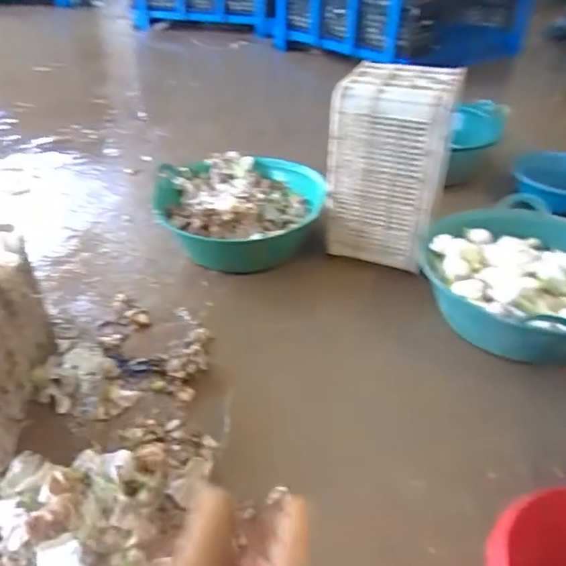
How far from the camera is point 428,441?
130.8 centimetres

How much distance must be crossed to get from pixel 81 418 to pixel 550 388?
43.95 inches

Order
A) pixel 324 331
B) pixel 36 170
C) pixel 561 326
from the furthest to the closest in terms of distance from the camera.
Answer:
pixel 36 170 → pixel 324 331 → pixel 561 326

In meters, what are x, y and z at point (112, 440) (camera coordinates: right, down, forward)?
(-0.352, 0.324, 1.085)

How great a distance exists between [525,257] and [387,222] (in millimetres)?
424

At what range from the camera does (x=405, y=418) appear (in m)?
1.340

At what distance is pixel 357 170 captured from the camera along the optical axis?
1.595 meters

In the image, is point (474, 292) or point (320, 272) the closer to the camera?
point (474, 292)

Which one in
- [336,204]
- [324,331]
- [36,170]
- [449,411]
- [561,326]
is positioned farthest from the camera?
[36,170]

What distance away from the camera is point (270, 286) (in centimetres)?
163.9

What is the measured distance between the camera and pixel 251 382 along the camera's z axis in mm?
1382

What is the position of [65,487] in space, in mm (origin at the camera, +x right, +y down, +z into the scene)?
(-403, 379, 974)

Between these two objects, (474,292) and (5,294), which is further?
(474,292)

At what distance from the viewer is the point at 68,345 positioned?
1372mm

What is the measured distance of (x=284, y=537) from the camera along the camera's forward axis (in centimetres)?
43.9

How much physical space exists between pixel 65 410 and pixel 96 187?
125.5 cm

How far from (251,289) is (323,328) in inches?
10.23

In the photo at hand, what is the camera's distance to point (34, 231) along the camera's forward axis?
1.981 meters

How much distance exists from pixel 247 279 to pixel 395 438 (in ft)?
2.123

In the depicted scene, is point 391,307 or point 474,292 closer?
point 474,292

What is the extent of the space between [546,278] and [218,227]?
946 mm

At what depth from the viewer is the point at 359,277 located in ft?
5.522

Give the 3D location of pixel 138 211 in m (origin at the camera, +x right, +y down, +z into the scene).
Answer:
(-0.544, -0.269, 1.982)
